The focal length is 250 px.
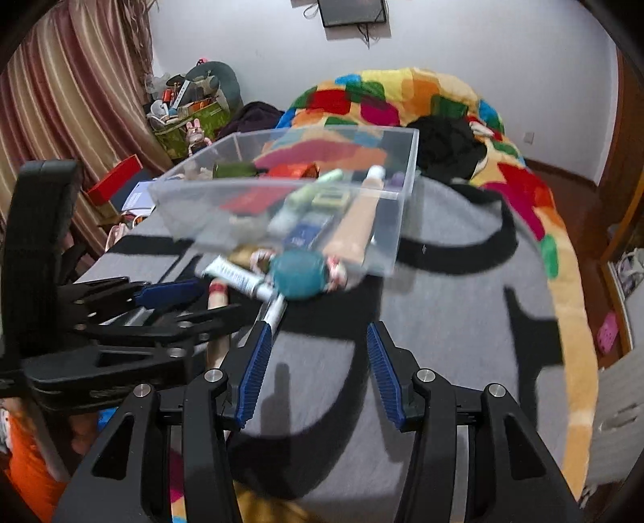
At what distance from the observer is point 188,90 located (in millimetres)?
1328

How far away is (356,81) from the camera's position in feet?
2.338

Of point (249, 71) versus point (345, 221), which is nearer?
point (345, 221)

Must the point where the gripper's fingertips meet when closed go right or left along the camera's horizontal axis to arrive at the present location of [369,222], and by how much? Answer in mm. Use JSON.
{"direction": "right", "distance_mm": 33}

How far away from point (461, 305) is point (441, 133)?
24.52 inches

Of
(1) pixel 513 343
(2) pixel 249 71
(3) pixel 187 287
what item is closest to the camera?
(1) pixel 513 343

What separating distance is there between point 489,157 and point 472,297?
56.6 cm

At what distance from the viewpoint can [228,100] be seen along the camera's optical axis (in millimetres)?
1439

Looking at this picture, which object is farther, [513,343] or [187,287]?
[187,287]

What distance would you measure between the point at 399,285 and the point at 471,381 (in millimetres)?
87

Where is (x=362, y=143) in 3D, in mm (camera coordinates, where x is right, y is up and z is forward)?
(53, 143, 260)

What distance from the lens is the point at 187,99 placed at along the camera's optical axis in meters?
1.362

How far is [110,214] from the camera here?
86.4cm

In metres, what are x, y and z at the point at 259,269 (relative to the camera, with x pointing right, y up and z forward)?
(-0.043, -0.002, 0.187)

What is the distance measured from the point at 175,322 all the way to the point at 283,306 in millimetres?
75

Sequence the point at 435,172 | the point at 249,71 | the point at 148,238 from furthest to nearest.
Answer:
the point at 249,71
the point at 435,172
the point at 148,238

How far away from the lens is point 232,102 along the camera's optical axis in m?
1.474

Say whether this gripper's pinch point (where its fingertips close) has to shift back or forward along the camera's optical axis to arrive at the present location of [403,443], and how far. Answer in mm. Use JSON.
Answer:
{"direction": "back", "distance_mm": 29}

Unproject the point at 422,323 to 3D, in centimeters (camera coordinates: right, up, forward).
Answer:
(7.0, -3.7, 15.1)

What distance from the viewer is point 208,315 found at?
0.135 metres

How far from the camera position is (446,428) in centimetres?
5.1

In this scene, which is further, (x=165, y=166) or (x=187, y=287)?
(x=165, y=166)

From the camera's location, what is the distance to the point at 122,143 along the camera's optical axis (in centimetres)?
124.1

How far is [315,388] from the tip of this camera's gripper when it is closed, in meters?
0.032

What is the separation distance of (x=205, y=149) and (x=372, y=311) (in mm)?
281

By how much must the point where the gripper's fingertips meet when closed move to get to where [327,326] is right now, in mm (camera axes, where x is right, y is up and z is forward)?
(7, -2, 29)

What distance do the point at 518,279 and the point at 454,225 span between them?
84 mm
